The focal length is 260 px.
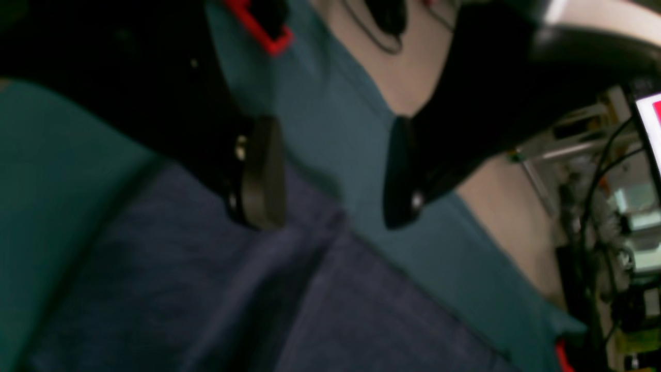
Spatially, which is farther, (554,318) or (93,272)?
(554,318)

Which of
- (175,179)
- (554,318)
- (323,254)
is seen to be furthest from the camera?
(554,318)

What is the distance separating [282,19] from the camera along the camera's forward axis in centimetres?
19.5

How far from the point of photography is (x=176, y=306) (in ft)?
0.41

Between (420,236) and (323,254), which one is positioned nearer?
(323,254)

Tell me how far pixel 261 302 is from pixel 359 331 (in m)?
0.08

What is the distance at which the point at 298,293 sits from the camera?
0.17 m

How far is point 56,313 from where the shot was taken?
100 millimetres

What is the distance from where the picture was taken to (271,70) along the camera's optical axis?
201mm

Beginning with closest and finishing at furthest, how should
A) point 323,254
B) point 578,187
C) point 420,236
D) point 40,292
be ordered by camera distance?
point 40,292
point 323,254
point 420,236
point 578,187

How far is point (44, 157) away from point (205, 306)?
9.2 centimetres

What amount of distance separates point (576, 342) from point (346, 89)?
1.681ft

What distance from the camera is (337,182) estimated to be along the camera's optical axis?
21.5cm

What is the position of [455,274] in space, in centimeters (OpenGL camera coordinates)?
(13.3, -9.5, -29.0)

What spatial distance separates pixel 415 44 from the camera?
402 millimetres

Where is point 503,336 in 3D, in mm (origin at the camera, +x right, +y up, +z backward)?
(195, -170, -314)

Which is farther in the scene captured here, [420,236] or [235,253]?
[420,236]

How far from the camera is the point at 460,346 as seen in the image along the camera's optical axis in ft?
0.84

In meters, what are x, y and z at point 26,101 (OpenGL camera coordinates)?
(-0.126, 0.035, -0.111)

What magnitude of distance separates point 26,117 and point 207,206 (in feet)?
0.26

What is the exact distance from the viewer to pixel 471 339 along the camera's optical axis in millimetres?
272

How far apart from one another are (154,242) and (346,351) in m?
0.13

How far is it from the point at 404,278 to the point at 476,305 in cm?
12.2
